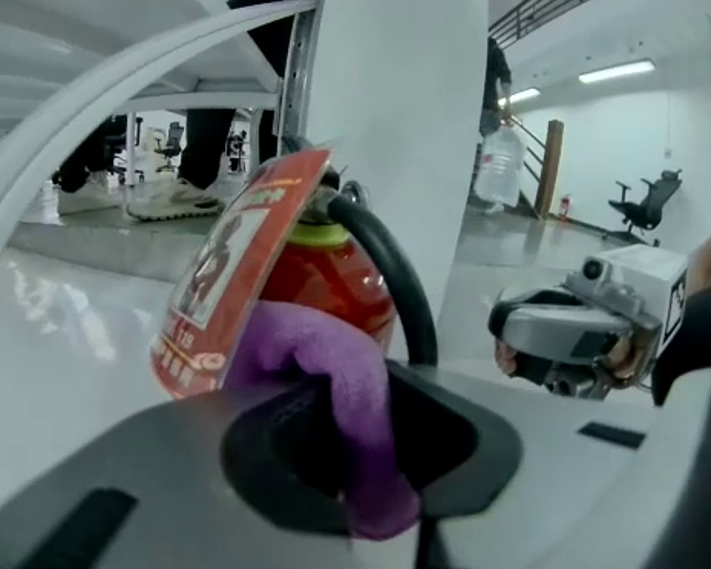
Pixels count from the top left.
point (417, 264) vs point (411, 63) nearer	point (411, 63)
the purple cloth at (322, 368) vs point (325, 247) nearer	the purple cloth at (322, 368)
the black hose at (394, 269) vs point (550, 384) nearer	the black hose at (394, 269)
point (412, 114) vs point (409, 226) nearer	point (412, 114)
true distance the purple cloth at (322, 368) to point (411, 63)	30.9 cm
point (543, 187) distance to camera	222.1 cm
